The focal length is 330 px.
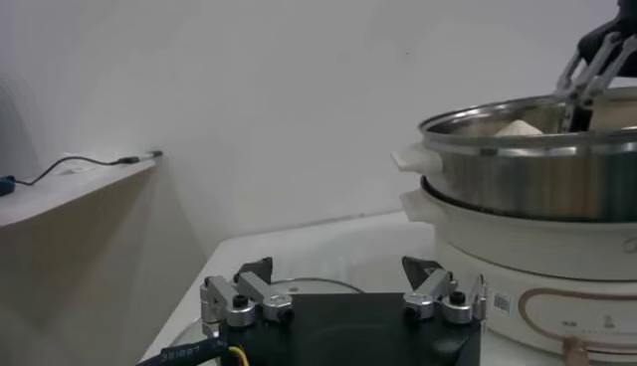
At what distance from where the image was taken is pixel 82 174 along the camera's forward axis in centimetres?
61.4

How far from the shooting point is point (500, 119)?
1.541ft

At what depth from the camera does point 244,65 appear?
2.134ft

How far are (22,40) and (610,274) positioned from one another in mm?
979

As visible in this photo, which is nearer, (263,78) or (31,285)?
(263,78)

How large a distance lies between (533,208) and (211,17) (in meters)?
0.63

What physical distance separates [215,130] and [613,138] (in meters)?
0.63

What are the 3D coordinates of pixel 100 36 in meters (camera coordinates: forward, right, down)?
(0.638, -0.438, -0.296)

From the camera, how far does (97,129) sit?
27.05 inches

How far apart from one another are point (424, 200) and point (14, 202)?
562 millimetres

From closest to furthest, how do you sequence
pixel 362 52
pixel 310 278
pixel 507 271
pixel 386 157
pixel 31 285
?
pixel 507 271 → pixel 310 278 → pixel 362 52 → pixel 386 157 → pixel 31 285

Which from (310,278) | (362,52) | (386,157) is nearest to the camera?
(310,278)

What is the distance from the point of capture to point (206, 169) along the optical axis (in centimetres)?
70.8

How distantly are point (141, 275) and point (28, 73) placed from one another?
48.9 centimetres

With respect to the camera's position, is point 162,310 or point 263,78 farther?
point 162,310

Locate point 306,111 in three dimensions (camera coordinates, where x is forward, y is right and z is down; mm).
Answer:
(673, -32, -153)

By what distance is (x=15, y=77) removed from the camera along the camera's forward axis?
2.173ft

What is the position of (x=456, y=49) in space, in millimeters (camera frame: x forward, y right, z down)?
(637, 264, -268)

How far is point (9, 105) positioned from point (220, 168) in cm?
45.3

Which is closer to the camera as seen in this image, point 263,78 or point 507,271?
point 507,271

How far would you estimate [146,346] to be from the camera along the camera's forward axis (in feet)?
2.73

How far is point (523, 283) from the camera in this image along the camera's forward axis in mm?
299

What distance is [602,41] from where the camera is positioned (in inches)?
10.21
